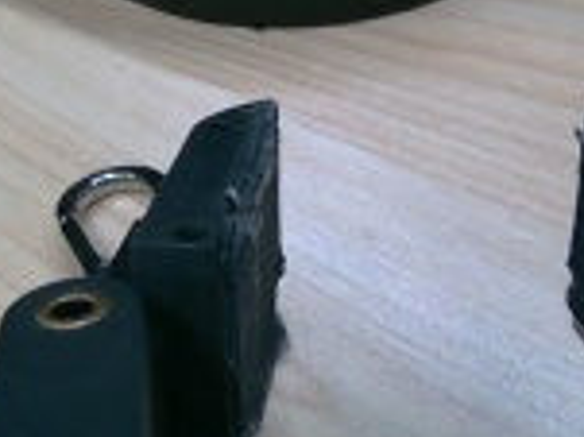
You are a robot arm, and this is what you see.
Query: How far do you reckon the spot at <504, 311> is from the spot at <183, 87> (inches)? A rough figure will do.
Result: 3 inches
Query: Distance from camera: which is greater, the spot at <218, 218> or the spot at <438, 284>?
Result: The spot at <438, 284>
Query: Quick one: the spot at <183, 87> or the spot at <230, 326>, which is farther out from the camera?
Result: The spot at <183, 87>
Query: Estimate the camera's range to the spot at <48, 322>. (in inches) A rough figure will do.
Result: 3 inches
